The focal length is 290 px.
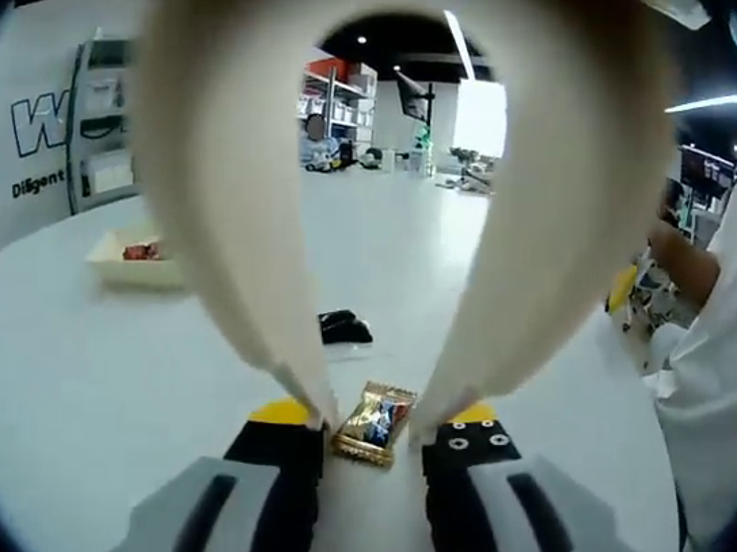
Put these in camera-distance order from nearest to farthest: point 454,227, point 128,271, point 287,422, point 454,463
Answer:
point 454,463, point 287,422, point 128,271, point 454,227

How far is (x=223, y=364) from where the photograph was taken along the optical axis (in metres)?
0.150

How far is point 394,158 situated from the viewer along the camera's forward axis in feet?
4.520

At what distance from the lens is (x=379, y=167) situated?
149.5cm

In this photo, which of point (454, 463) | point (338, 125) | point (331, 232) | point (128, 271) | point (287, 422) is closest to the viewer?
point (454, 463)

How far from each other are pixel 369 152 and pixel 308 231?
139.7 centimetres

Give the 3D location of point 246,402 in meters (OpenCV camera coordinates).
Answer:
(-0.063, 0.065, 0.129)

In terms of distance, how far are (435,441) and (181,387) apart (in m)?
0.136

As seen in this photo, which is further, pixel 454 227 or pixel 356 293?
pixel 454 227

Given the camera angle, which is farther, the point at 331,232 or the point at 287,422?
the point at 331,232

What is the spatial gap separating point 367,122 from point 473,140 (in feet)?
5.924

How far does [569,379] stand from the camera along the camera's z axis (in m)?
0.151

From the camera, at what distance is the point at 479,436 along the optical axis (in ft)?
0.239

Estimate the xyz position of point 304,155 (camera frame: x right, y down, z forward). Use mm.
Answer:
(-543, -1020, 2241)

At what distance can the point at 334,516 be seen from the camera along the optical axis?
81mm

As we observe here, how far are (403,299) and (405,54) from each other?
212.56 inches

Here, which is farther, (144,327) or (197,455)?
(144,327)

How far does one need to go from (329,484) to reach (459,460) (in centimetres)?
6.3

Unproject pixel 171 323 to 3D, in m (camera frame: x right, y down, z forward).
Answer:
(-0.147, 0.036, 0.176)

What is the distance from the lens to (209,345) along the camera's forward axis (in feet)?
0.537

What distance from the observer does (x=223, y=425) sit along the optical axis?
0.369 ft

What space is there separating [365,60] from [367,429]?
18.168 feet

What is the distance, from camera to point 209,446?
10.0 centimetres
